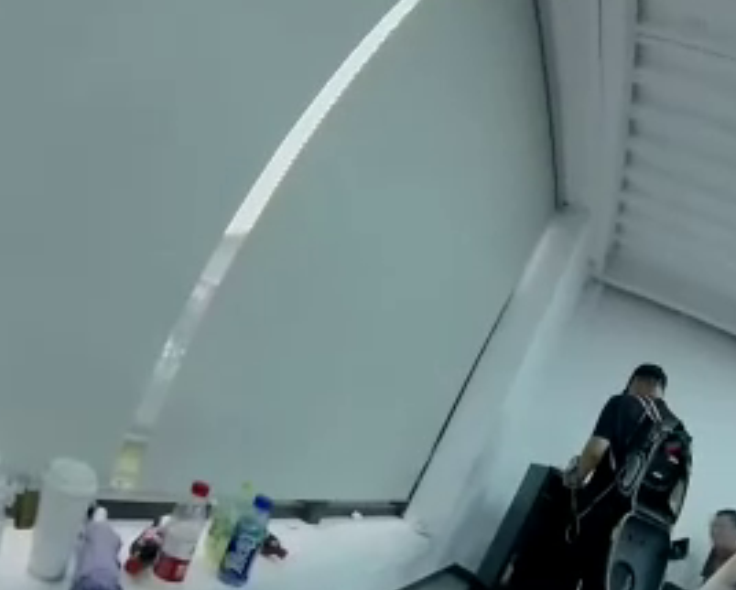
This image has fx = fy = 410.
Distance of the spot at (330, 278) from camera < 0.9 m? Reply YES or NO.
NO
The spot at (460, 423) to the spot at (330, 278), how far?
1.54 m
How far is the spot at (460, 423) from where the picture was taken?
2.36 m
